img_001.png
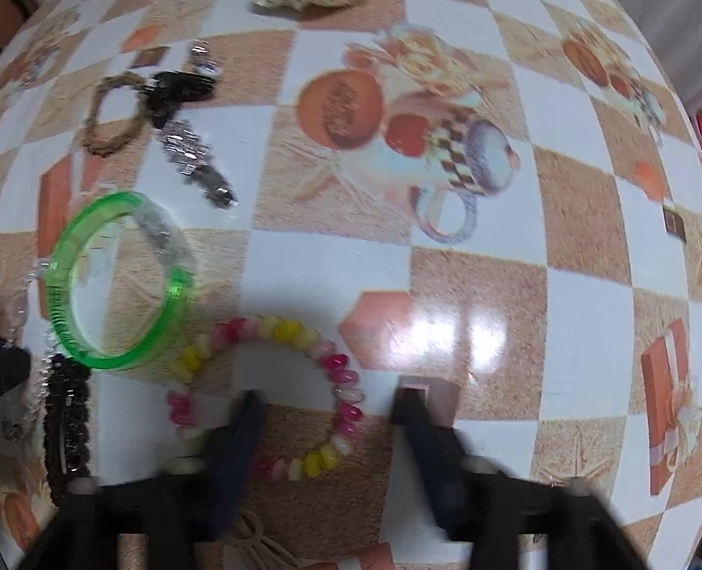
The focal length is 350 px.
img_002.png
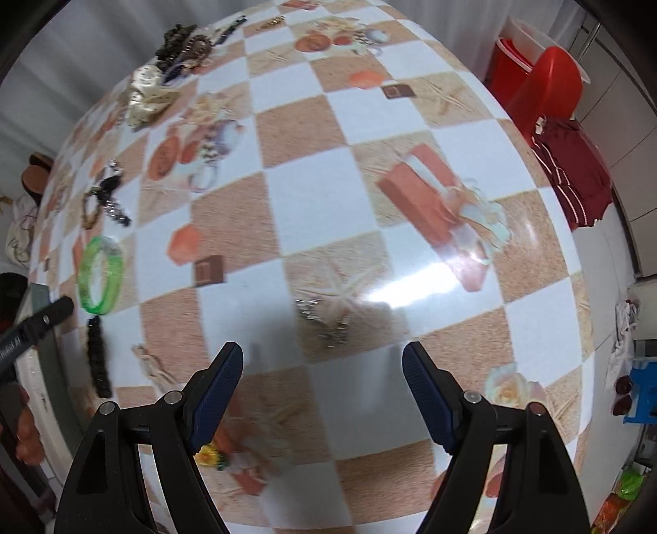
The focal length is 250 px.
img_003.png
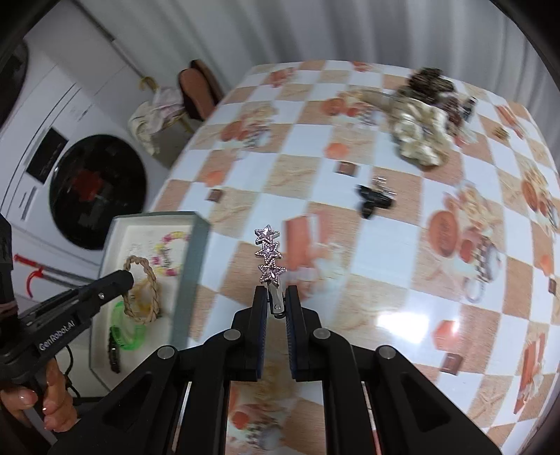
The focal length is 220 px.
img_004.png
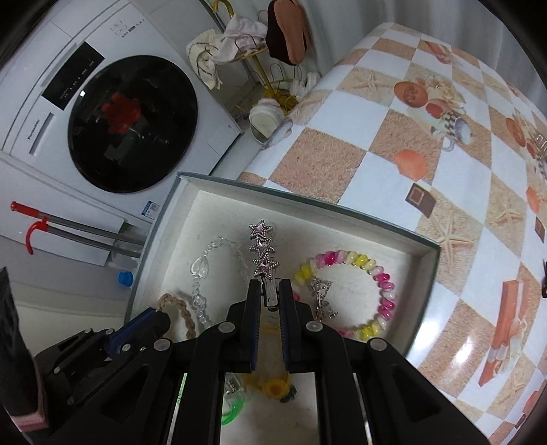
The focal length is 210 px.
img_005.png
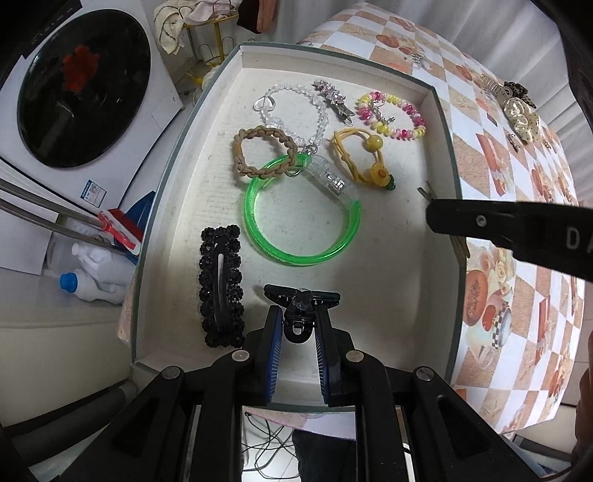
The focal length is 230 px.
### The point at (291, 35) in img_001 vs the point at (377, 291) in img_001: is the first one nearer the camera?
No.

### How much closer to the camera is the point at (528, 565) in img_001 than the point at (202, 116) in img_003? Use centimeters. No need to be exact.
59 cm.

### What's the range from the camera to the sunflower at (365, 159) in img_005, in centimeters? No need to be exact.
17 cm.

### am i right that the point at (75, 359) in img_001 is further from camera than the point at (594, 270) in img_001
No.

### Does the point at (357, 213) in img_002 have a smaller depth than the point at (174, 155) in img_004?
Yes.

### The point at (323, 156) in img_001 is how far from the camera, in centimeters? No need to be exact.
14 cm.

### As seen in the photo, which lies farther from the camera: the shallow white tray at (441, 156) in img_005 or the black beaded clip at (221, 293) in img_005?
The shallow white tray.

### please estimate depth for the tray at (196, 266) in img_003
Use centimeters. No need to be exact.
25 cm.

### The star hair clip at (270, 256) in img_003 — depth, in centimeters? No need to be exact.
14 cm.

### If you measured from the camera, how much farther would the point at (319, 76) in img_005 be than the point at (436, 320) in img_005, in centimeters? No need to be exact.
4 cm.

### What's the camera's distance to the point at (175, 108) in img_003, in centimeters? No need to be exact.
67 cm.

